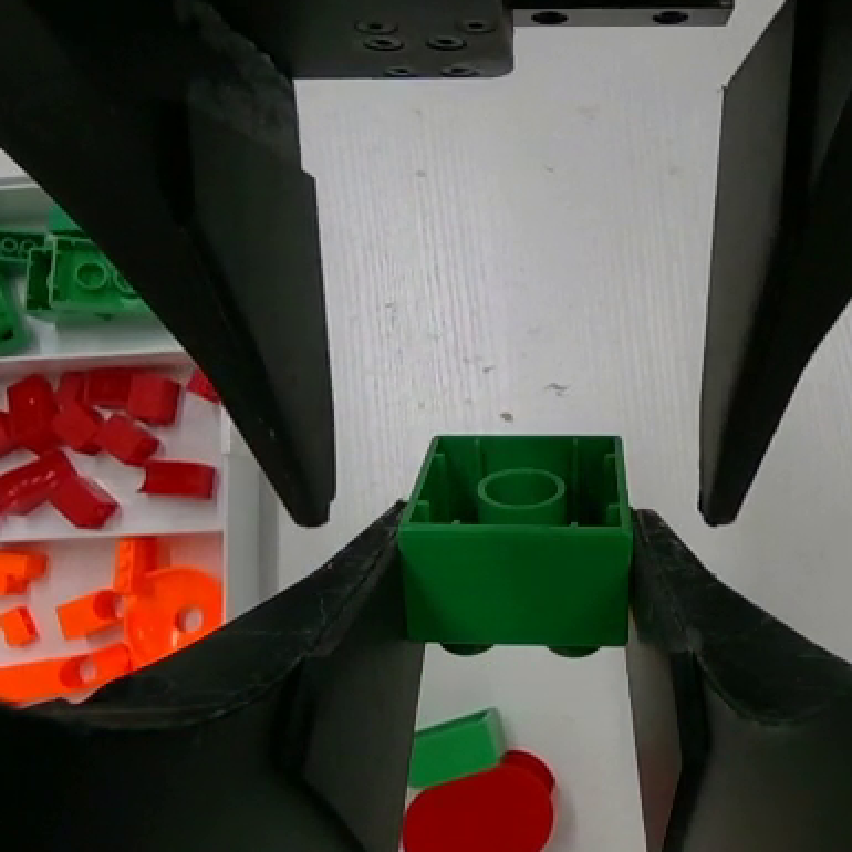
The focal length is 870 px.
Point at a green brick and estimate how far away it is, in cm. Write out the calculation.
Position in the image: (456, 749)
Endpoints: (445, 722), (461, 774)
Apparent size = sqrt((461 - 445)^2 + (774 - 722)^2) = 54 px
Real size ≈ 2.2 cm
Depth = focal length * real size / apparent size = 870 * 2.2 / 54 = 35.4 cm
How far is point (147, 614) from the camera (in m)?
0.378
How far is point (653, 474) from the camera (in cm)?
39.7
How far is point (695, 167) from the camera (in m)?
0.420
